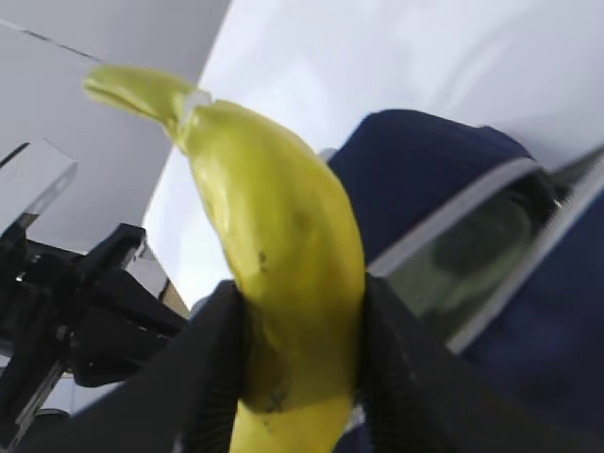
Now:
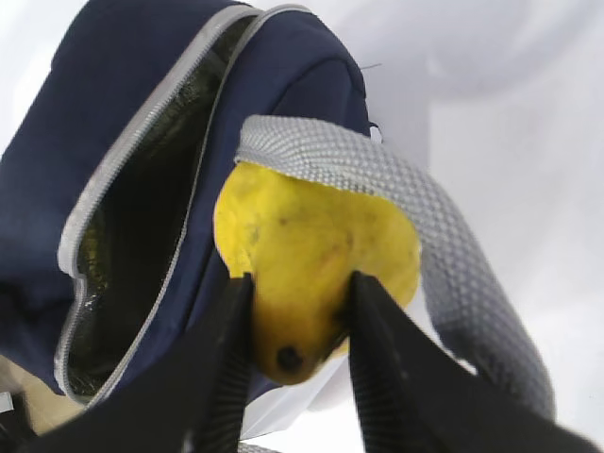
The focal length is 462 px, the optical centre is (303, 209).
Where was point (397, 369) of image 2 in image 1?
on the gripper
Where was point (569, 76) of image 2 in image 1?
out of view
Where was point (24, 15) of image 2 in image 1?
[238, 60]
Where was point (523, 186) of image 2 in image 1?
out of view
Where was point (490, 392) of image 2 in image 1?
on the gripper
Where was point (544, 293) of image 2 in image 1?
out of view
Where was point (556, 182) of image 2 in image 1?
out of view
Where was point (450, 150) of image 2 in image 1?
out of view
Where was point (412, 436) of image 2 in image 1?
on the gripper
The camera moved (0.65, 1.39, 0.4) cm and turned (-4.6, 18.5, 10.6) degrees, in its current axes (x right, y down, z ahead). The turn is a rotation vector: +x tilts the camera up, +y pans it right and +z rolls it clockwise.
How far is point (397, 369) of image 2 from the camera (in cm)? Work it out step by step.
In image 1: it moves with the camera, so can't triangulate
Depth by eye ≈ 7.7 cm
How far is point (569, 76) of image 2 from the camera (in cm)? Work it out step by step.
In image 1: out of view, so can't triangulate
Depth by eye ≈ 28.3 cm
